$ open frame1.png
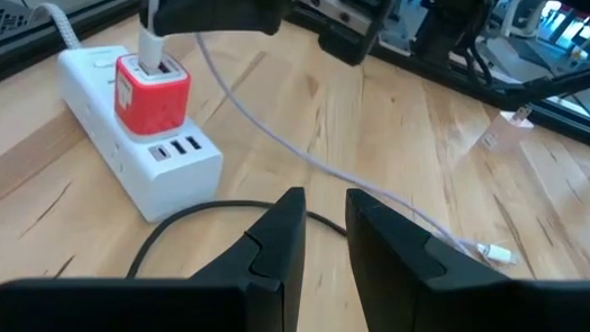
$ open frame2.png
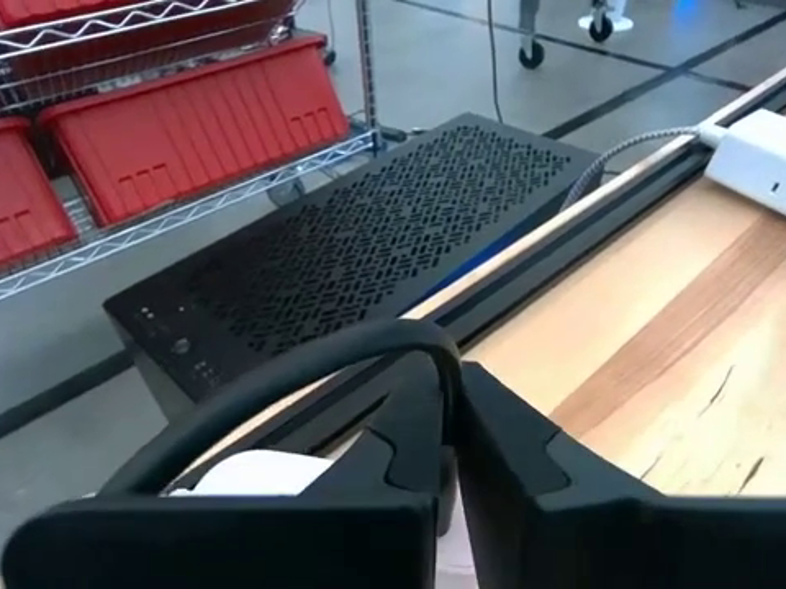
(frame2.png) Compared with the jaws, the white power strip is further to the right in the image.
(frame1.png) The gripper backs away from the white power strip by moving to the right.
